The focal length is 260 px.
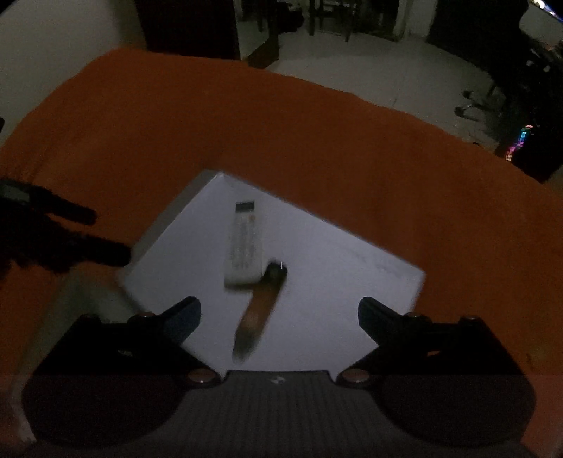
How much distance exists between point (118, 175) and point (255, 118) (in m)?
0.28

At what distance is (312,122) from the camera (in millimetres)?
449

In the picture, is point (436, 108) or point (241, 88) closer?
point (241, 88)

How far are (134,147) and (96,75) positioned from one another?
64.1 centimetres

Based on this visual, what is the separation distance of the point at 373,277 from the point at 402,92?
1.71 meters

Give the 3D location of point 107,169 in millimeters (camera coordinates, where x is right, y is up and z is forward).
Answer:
(-352, 155, 427)

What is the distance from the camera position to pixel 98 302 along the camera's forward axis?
0.32 m

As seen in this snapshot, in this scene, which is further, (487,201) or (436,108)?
(436,108)

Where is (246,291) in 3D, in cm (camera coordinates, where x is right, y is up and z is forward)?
(-4.4, -5.3, 30.8)

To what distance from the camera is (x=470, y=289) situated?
0.31m

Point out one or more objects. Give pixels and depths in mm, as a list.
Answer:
- smooth white plastic-looking tray [352,275]: 316 mm

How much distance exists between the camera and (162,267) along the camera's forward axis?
0.33 metres

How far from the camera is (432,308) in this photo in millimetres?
301

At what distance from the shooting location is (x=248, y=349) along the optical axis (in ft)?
0.92

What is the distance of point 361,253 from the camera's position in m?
0.33

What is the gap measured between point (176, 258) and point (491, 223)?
0.50 metres

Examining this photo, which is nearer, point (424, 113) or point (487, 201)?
point (487, 201)

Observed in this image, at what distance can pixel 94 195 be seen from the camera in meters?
0.40
